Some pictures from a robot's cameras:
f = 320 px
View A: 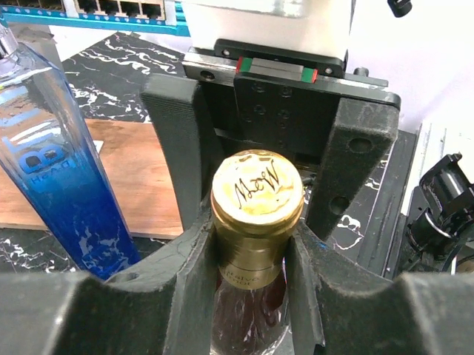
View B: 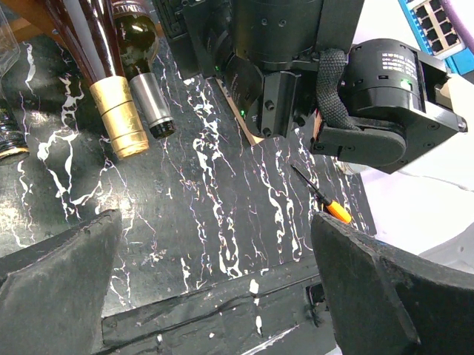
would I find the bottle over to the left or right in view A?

left

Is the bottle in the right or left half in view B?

left

